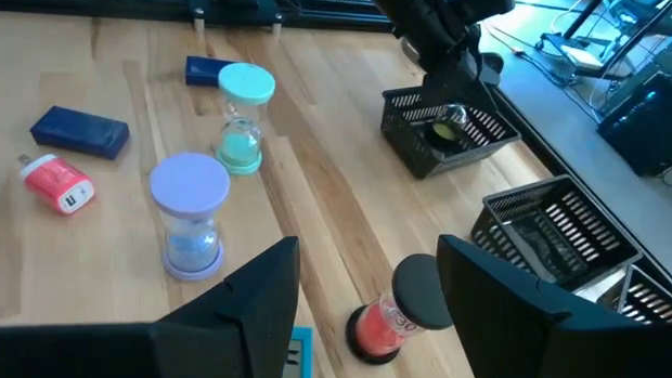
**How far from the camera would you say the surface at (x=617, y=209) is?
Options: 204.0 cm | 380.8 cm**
204.0 cm

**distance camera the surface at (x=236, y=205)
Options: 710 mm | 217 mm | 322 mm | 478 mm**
322 mm

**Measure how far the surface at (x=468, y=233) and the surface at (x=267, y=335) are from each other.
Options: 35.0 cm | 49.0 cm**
35.0 cm

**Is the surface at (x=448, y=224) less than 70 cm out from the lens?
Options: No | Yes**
Yes

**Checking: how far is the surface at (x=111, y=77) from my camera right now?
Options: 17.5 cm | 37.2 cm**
37.2 cm

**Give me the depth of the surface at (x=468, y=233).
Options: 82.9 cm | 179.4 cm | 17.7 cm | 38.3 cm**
38.3 cm

